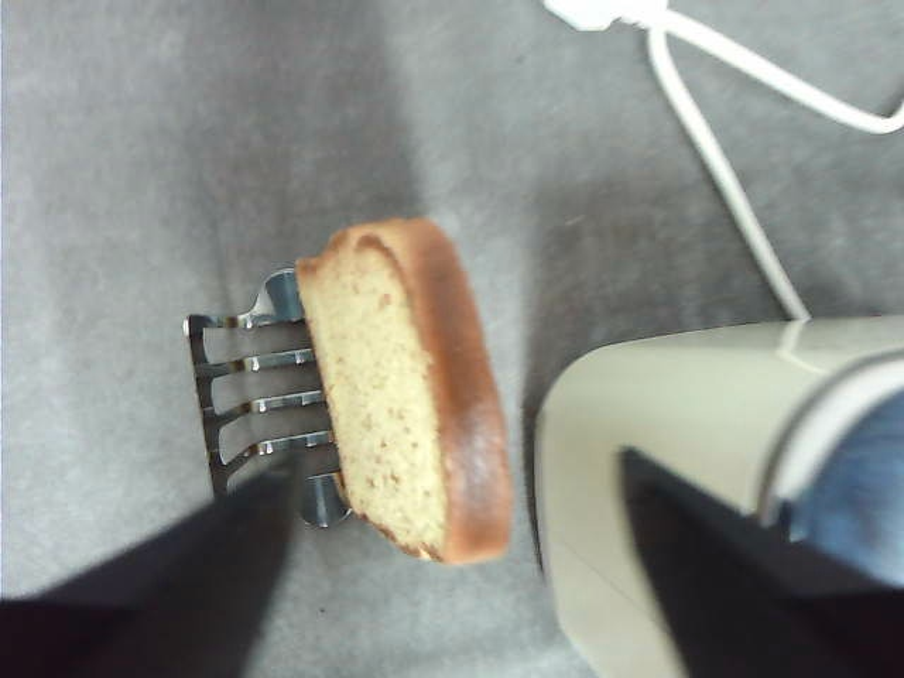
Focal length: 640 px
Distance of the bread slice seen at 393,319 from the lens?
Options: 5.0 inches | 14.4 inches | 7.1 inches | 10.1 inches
7.1 inches

